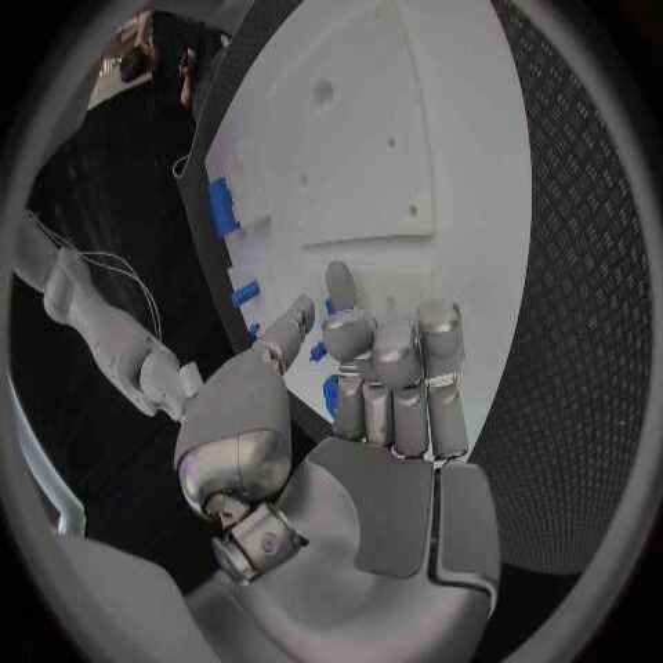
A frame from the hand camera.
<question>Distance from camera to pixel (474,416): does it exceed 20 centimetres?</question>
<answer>No.</answer>
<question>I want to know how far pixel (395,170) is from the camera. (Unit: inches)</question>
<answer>3.1 inches.</answer>
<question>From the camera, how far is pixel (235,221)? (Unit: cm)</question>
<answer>21.8 centimetres.</answer>
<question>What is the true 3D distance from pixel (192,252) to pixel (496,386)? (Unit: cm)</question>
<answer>81.0 centimetres.</answer>
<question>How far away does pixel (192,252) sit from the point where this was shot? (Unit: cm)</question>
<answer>54.3 centimetres.</answer>
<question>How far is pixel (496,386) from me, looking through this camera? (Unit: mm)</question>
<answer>90 millimetres.</answer>
